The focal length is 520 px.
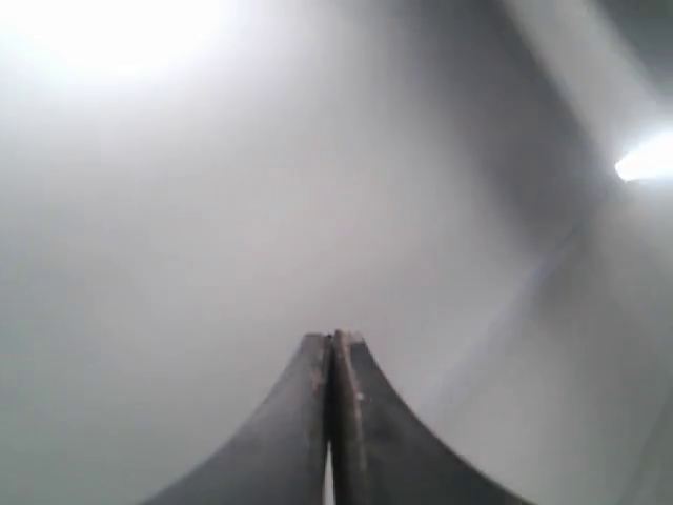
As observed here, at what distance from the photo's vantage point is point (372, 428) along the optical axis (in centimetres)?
7.7

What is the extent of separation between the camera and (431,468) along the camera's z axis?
6.7cm

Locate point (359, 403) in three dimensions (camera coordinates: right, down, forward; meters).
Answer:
(0.004, 0.028, 0.085)

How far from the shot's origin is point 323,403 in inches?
3.42

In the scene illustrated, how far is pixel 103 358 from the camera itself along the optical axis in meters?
0.464

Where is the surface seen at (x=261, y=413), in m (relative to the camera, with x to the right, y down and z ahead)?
(-0.012, 0.029, 0.082)

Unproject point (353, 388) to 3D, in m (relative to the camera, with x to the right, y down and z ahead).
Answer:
(0.003, 0.027, 0.089)

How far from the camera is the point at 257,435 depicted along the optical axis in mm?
75

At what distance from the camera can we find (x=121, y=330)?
475 millimetres

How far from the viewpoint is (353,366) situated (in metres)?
0.097

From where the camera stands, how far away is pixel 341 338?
4.42 inches

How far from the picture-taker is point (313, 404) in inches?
3.33

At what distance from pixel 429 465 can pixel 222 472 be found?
26mm
